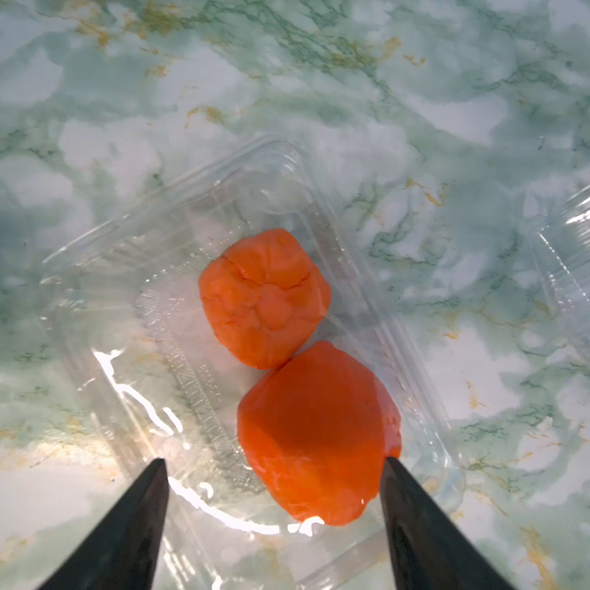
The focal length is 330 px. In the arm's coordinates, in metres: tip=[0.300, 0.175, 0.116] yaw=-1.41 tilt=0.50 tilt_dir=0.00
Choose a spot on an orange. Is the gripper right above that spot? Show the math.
Orange: at (317, 414)
Spot straight below the gripper: (257, 420)
Gap right in the picture ≈ 0.026 m
Gap up in the picture ≈ 0.003 m
Picture right, in the arm's axes = (cos(yaw), sin(yaw)) = (cos(-1.41), sin(-1.41)) = (0.160, -0.987)
Picture up, in the arm's axes = (-sin(yaw), cos(yaw)) = (0.987, 0.160)
Move = gap right * picture right + gap up * picture up = 0.026 * (0.160, -0.987) + 0.003 * (0.987, 0.160) = (0.007, -0.025) m
New position = tip + move = (0.300, 0.175) + (0.007, -0.025) = (0.307, 0.150) m
Distance to move = sqrt(0.007^2 + (-0.025)^2) = 0.026 m
Lined up (within 0.02 m)? 0.026 >= 0.02, so no
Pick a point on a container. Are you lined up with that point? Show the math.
Container: at (160, 382)
Spot straight below the gripper: (257, 420)
Gap right in the picture ≈ -0.055 m
Gap up in the picture ≈ 0.001 m
Picture right, in the arm's axes = (cos(yaw), sin(yaw)) = (cos(-1.41), sin(-1.41)) = (0.160, -0.987)
Picture up, in the arm's axes = (-sin(yaw), cos(yaw)) = (0.987, 0.160)
Move = gap right * picture right + gap up * picture up = -0.055 * (0.160, -0.987) + 0.001 * (0.987, 0.160) = (-0.008, 0.054) m
New position = tip + move = (0.300, 0.175) + (-0.008, 0.054) = (0.292, 0.229) m
Distance to move = sqrt((-0.008)^2 + 0.054^2) = 0.055 m
Lined up (within 0.02 m)? 0.055 >= 0.02, so no
